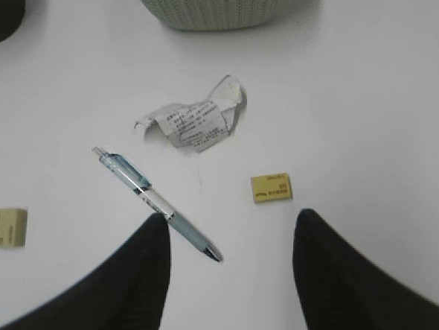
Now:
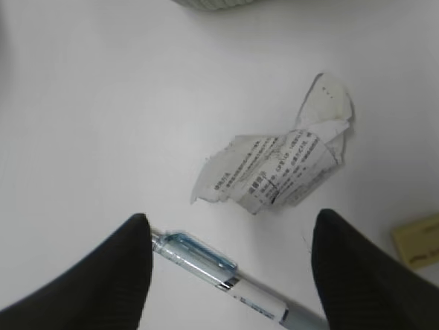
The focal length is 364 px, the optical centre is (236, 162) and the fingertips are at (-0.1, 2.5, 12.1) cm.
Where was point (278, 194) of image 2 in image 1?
[184, 130]
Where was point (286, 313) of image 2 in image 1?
[172, 216]
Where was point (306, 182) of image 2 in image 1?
[205, 132]
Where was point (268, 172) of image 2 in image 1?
[181, 112]
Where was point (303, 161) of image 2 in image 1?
[203, 115]
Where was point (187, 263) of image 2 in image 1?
[118, 170]
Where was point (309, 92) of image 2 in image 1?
[220, 83]
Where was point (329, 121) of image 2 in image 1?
[225, 100]
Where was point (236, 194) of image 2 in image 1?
[158, 118]
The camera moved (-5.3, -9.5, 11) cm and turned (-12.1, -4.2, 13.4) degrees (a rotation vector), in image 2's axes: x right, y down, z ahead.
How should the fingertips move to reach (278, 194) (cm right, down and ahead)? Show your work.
Same point in image 1: (184, 130)
Lens distortion: small
Without the rotation = (184, 130) rotated by (12.1, 4.2, -13.4) degrees = (194, 62)
Shift in y = 62 - 194 = -132 px
Pixels from centre = 62 - 162 = -100 px
Depth = (focal length * move down - pixels from centre * move ahead) / shift = (364 * (-9.5) - (-100) * 11) / (-132) = (-3458 - (-1100)) / (-132) = -2358 / (-132) = 17.9 cm
Right of the camera = (x - centre x) * depth / focal length = (278 - 236) * 17.9 / 364 = 2.1 cm
Down from the camera = (y - centre y) * depth / focal length = (194 - 162) * 17.9 / 364 = 1.6 cm
From the fingertips = (right, down, depth) - fingertips = (2.1, 1.6, 17.9) - (-0.1, 2.5, 12.1) = (2.2, -0.9, 5.8) cm
Between the fingers? no
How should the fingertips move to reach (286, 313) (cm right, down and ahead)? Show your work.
Same point in image 1: (172, 216)
Lens distortion: small
Without the rotation = (172, 216) rotated by (12.1, 4.2, -13.4) degrees = (205, 149)
Shift in y = 149 - 313 = -164 px
Pixels from centre = 149 - 162 = -13 px
Depth = (focal length * move down - pixels from centre * move ahead) / shift = (364 * (-9.5) - (-13) * 11) / (-164) = (-3458 - (-143)) / (-164) = -3315 / (-164) = 20.2 cm
Right of the camera = (x - centre x) * depth / focal length = (286 - 236) * 20.2 / 364 = 2.8 cm
Down from the camera = (y - centre y) * depth / focal length = (313 - 162) * 20.2 / 364 = 8.4 cm
From the fingertips = (right, down, depth) - fingertips = (2.8, 8.4, 20.2) - (-0.1, 2.5, 12.1) = (2.9, 5.9, 8.1) cm
Between the fingers? no
